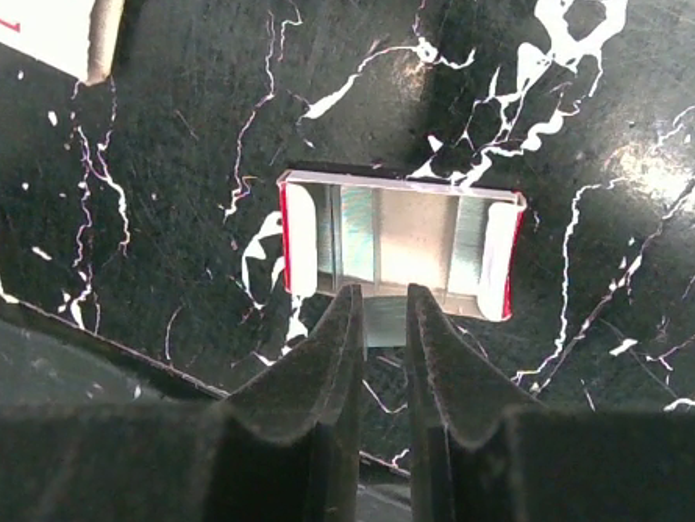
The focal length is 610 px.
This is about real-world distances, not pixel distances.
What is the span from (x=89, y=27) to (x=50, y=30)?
0.011 meters

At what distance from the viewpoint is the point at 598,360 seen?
7.54 inches

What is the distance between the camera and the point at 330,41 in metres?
0.162

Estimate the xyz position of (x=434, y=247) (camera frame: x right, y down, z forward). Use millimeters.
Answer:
(26, -4, 182)

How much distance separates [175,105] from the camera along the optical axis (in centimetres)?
18.4

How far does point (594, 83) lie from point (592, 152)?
0.019 meters

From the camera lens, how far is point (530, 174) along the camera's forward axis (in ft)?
0.547

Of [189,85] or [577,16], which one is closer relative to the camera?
[577,16]

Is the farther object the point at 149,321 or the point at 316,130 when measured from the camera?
the point at 149,321

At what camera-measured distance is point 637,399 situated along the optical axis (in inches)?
7.69

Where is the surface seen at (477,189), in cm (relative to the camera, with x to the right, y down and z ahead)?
(3.7, -2.0, 17.2)

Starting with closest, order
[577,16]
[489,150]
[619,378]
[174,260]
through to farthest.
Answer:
[577,16] → [489,150] → [619,378] → [174,260]

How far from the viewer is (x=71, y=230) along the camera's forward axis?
0.716 ft

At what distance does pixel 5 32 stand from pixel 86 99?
2.8cm

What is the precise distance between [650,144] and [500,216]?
4.4 cm

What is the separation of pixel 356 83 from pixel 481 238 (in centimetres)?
5.7

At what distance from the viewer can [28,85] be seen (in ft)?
0.633

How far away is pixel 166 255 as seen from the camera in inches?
8.40

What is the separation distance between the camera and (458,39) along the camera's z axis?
15.4 centimetres

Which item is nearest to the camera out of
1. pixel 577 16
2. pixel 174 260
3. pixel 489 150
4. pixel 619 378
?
pixel 577 16

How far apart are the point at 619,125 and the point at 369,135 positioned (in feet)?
0.222

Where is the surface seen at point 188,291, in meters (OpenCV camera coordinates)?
(-0.055, 0.010, 0.219)

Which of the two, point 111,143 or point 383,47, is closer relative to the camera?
point 383,47
